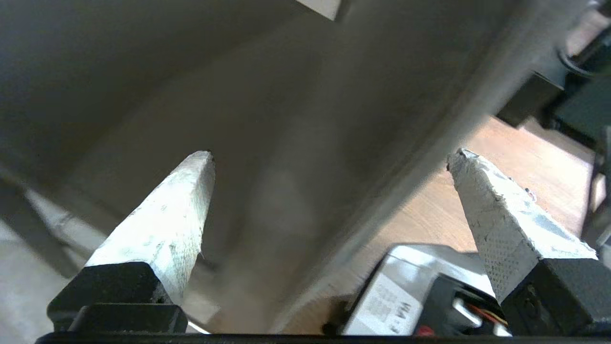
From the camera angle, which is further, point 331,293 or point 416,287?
point 331,293

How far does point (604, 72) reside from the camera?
1.276 metres

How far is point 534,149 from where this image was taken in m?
1.385

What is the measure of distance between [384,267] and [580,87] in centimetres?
141.3

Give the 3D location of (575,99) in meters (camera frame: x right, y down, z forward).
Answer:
(1.219, -0.342, 1.368)

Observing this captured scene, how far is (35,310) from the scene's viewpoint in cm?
61.5

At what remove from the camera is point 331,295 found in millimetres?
796

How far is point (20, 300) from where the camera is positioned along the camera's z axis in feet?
2.031

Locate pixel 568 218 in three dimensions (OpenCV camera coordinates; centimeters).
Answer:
(101.0, 16.3, 116.3)

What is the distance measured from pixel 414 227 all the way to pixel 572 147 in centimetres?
104.9

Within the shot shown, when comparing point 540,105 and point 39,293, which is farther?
point 540,105

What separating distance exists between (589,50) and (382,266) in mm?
1557

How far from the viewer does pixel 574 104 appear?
1.382 metres

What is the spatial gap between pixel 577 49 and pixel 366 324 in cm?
173.2

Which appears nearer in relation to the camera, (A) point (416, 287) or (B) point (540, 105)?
(A) point (416, 287)

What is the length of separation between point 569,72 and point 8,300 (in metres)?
2.098

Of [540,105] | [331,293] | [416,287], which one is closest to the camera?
[416,287]

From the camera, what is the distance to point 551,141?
1.440m

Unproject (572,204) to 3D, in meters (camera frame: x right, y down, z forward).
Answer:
(1.073, 0.117, 1.220)

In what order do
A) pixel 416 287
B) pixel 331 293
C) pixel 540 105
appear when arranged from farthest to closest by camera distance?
pixel 540 105 → pixel 331 293 → pixel 416 287

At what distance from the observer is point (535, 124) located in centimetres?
149.2

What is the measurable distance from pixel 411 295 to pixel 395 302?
1.53 inches

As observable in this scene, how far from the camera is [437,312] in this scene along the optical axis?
1.828 ft
